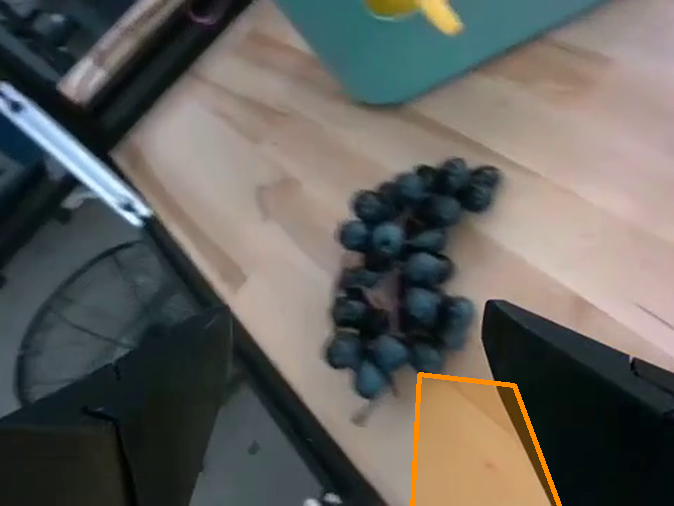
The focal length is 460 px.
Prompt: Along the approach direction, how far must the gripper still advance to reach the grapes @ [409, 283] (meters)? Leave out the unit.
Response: 0.113

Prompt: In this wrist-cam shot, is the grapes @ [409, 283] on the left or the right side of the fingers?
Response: right

